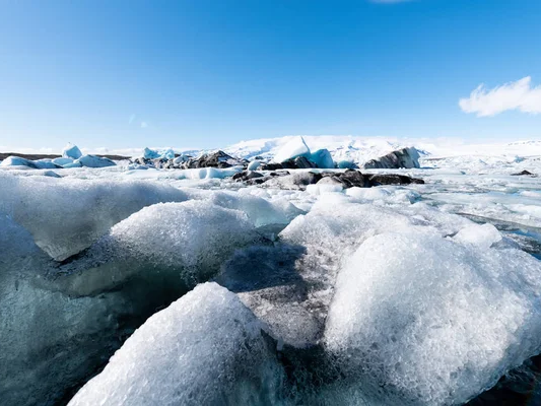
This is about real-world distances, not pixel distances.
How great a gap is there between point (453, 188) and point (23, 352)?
10.1m

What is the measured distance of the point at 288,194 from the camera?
6.05 meters

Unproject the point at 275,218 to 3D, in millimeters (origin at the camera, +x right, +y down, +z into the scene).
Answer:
(59, 175, 3365)

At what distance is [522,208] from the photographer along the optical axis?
15.4 feet

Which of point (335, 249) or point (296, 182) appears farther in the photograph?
point (296, 182)

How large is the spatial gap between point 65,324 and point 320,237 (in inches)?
61.7

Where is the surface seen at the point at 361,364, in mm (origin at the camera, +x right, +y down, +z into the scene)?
(338, 599, 1112)

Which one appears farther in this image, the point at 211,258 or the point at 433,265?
the point at 211,258

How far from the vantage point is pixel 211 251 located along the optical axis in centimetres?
191

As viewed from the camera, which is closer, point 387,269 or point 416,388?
point 416,388

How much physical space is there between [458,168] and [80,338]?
24548 mm

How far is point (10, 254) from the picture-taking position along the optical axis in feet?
4.39

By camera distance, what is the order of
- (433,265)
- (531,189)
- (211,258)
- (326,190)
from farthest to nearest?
1. (531,189)
2. (326,190)
3. (211,258)
4. (433,265)

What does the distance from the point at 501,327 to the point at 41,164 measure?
2157cm

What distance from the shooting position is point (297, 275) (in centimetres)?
181

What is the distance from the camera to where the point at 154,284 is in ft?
5.53

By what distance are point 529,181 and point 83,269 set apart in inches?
570

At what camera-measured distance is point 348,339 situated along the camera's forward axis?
46.1 inches

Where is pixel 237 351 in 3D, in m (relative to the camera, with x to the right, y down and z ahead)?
(-0.11, 0.49, 1.00)

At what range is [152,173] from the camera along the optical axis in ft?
44.4

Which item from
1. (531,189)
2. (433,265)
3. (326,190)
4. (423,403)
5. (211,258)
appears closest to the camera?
(423,403)

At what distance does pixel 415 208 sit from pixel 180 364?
3124mm

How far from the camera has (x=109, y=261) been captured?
1.68 meters
